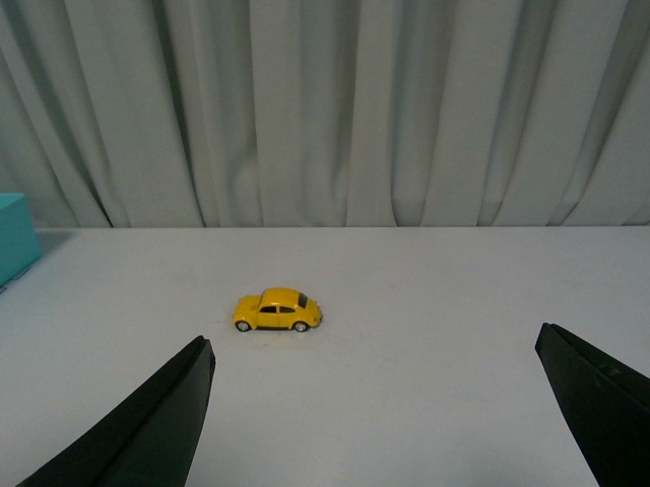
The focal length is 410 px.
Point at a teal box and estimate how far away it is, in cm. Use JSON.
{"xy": [18, 244], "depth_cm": 59.4}
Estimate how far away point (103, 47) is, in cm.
50.0
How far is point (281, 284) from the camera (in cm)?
57.5
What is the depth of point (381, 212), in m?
0.63
